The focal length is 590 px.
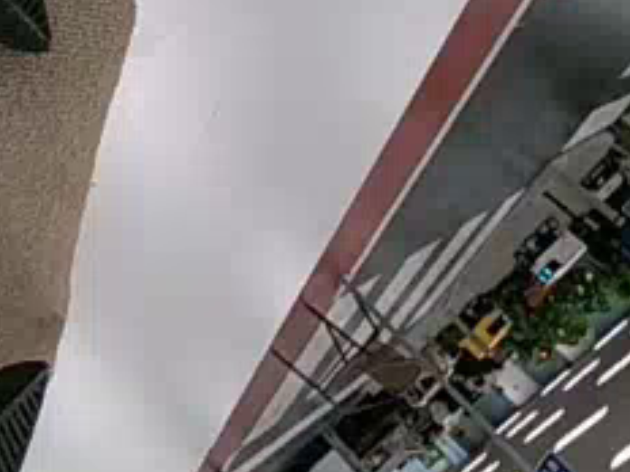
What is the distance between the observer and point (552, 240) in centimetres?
846.2

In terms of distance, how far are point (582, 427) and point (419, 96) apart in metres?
6.70

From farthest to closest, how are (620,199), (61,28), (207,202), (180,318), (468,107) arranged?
(620,199)
(468,107)
(180,318)
(207,202)
(61,28)

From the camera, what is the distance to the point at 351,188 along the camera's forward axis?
1.679ft

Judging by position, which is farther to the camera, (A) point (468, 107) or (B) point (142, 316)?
(A) point (468, 107)

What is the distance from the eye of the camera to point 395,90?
17.09 inches

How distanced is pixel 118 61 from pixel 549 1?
3.32 metres

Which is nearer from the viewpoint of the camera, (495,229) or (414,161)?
(414,161)

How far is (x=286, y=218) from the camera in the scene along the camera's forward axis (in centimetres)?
45.8

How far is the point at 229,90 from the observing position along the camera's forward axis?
0.968 ft

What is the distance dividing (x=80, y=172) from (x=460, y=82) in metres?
2.97

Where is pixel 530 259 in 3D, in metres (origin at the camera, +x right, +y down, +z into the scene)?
(3.068, 0.320, 8.579)

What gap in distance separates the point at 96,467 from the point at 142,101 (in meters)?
0.44

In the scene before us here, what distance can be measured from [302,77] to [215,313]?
23.6cm

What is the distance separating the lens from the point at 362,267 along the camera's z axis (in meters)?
4.00

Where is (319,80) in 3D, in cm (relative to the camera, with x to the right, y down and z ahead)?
(0.2, -9.4, 34.8)

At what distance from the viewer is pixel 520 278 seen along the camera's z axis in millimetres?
9440

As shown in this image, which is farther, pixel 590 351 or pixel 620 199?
pixel 590 351

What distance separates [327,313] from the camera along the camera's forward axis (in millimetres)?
4089

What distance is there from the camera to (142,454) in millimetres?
631

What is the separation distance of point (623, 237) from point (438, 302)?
83.81 inches

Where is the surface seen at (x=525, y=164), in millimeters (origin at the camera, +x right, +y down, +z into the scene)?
(1883, -653, 5352)

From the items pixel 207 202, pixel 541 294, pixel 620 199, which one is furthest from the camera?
pixel 541 294
